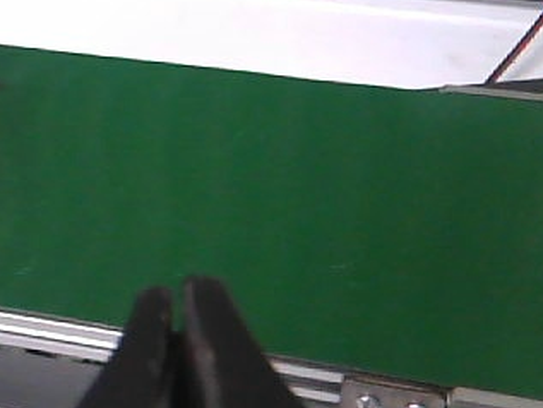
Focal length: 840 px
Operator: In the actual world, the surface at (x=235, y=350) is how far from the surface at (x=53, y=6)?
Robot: about 49.2 cm
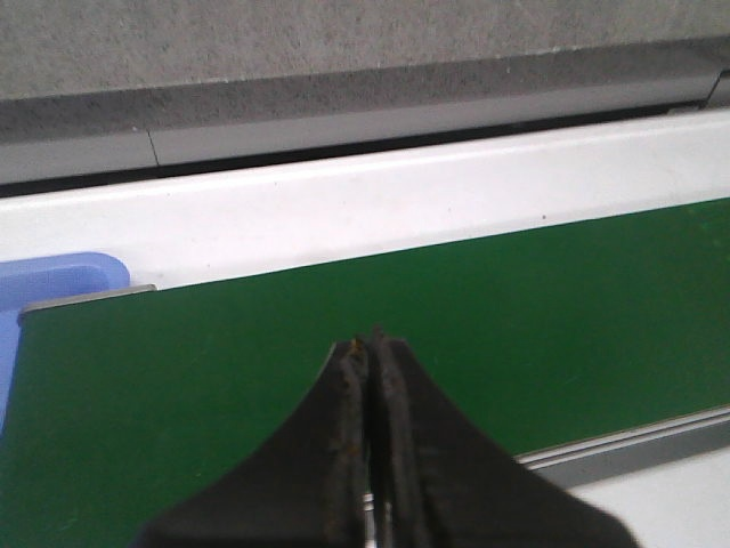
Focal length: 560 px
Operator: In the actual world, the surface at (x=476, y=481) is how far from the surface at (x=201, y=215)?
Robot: about 44.4 cm
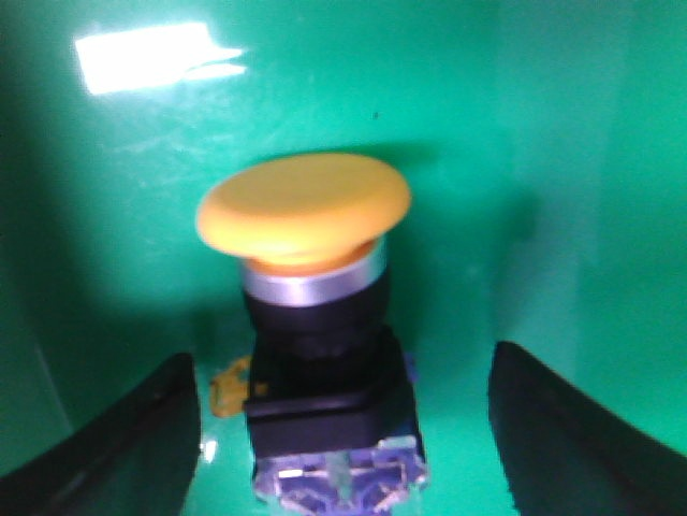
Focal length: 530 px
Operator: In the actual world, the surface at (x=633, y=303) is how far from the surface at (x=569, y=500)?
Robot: about 6.6 cm
